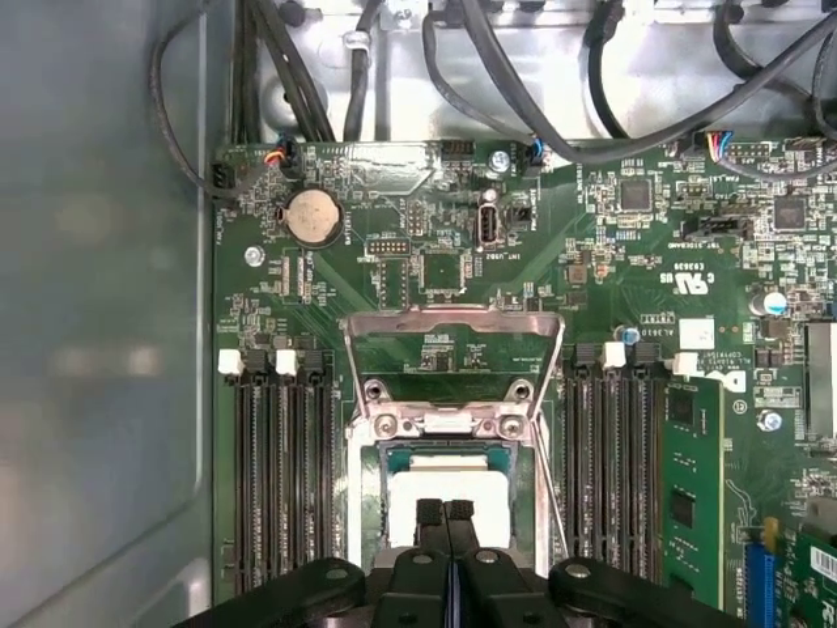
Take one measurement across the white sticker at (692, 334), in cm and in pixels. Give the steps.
Real span ≈ 1.3 cm
Opposite edges: (679, 334), (714, 334)
Apparent span = 714 − 679 = 35 px
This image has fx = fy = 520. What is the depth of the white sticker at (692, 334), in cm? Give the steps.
Distance from the camera = focal length × real span ÷ apparent span = 520 × 1.3 ÷ 35 = 19.3 cm
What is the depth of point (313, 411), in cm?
19.7
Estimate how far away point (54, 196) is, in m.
0.118
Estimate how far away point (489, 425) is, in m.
0.191
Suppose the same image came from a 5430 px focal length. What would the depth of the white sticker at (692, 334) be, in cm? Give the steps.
Distance from the camera = focal length × real span ÷ apparent span = 5430 × 1.3 ÷ 35 = 201.7 cm
